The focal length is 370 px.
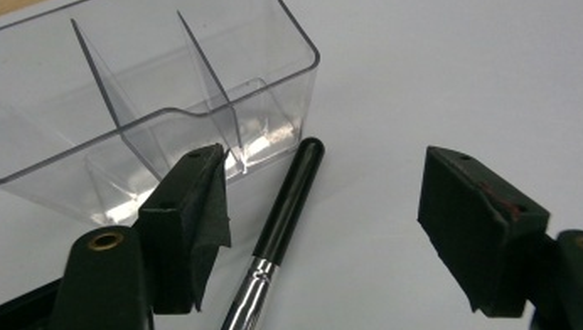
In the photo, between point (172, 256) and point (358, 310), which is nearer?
point (172, 256)

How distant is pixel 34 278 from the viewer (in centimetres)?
19.1

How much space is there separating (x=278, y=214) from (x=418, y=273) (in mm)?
86

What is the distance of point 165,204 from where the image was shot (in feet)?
0.237

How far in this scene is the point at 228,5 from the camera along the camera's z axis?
17.5 centimetres

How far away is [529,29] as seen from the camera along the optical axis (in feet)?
0.921

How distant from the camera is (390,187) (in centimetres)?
22.5

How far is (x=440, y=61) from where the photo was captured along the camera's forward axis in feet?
0.865

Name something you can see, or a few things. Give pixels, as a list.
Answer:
- clear organizer [98, 96]

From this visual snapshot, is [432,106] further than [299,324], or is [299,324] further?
[432,106]

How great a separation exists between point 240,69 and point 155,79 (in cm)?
5.1

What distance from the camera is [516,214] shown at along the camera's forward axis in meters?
0.068

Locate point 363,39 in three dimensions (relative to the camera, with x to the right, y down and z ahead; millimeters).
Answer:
(53, -92, 267)

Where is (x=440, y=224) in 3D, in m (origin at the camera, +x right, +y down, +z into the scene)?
(0.037, 0.015, 0.092)

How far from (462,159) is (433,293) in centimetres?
13.8

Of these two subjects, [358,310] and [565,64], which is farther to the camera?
[565,64]

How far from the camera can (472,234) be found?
0.079 m

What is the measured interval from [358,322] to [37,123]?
0.188 meters
